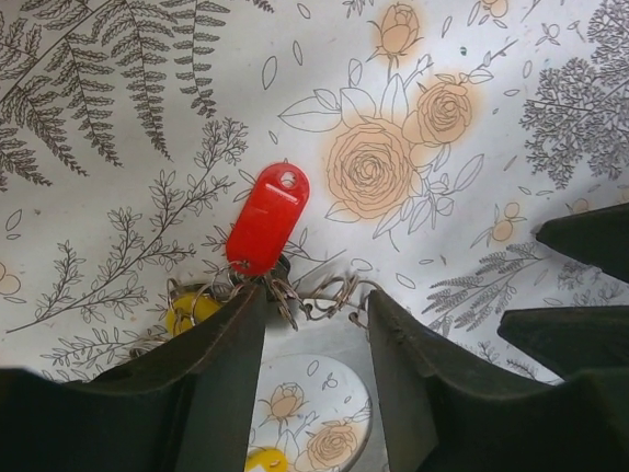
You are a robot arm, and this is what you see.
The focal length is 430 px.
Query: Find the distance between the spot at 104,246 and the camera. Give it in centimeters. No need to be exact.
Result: 17 centimeters
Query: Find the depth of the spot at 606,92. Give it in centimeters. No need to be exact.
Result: 21 centimeters
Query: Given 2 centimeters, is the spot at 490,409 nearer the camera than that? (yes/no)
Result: no
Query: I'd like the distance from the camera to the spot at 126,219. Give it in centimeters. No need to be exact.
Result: 17 centimeters
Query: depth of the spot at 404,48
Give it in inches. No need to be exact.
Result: 7 inches
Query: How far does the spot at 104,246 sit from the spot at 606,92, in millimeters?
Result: 238 millimeters
